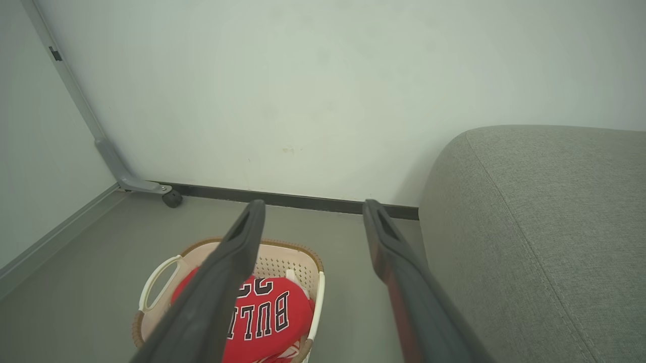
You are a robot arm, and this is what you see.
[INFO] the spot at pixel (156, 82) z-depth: 24.4 in
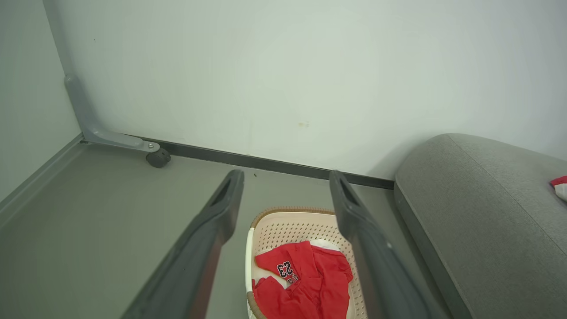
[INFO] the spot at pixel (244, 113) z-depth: 24.1 in
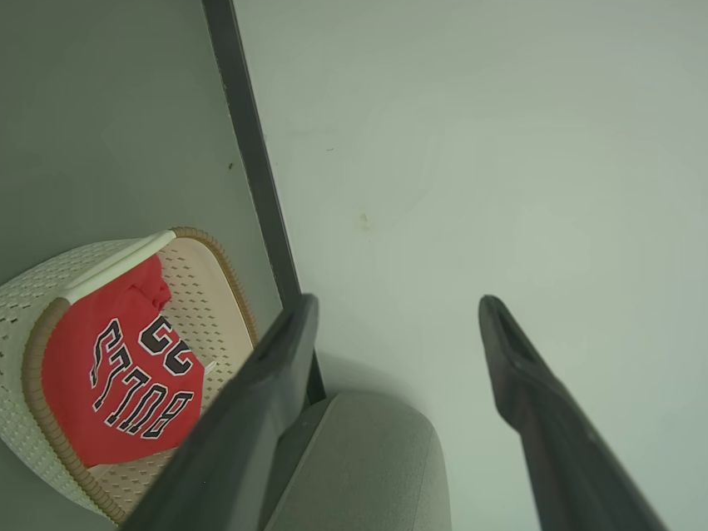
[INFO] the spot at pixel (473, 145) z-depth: 23.3 in
